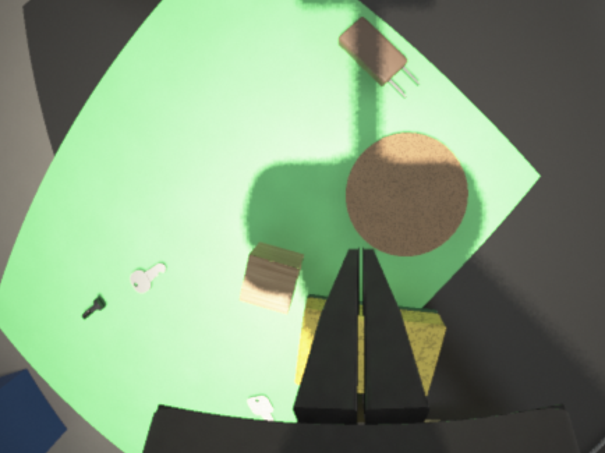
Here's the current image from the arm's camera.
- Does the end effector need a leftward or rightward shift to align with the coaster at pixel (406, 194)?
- Right
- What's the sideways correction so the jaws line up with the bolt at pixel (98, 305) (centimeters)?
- 21.4 centimeters to the left
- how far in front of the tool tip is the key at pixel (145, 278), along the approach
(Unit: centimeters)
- 5.3 centimeters
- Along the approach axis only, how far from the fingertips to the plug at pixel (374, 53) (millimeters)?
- 122 millimeters
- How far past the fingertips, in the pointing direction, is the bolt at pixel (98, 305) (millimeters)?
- 33 millimeters
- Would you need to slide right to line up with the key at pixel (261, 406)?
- No
